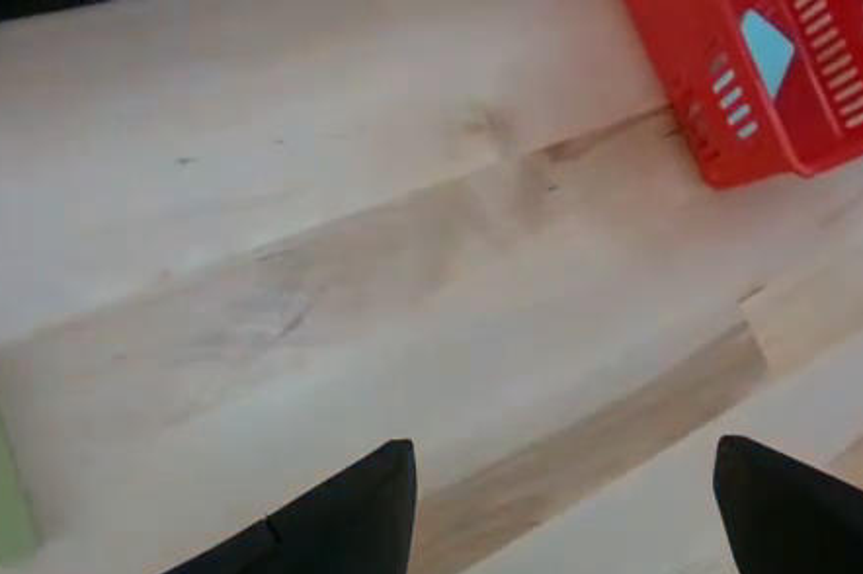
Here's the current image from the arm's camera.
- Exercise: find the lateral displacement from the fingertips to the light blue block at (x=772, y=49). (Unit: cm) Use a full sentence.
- Measured sideways from the fingers, the position of the light blue block at (x=772, y=49) is 10.7 centimeters to the right.
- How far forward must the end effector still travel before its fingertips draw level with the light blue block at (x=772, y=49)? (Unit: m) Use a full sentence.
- The light blue block at (x=772, y=49) lies ahead of the gripper tips, along the gripper axis, by 0.215 meters.
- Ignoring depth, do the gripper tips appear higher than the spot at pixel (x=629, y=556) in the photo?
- Yes.
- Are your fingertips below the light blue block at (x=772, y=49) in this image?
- Yes.
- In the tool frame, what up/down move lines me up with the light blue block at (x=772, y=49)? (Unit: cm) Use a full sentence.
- The up/down move of the end effector in its own frame that lines it up with the light blue block at (x=772, y=49) is 8.9 centimeters up.
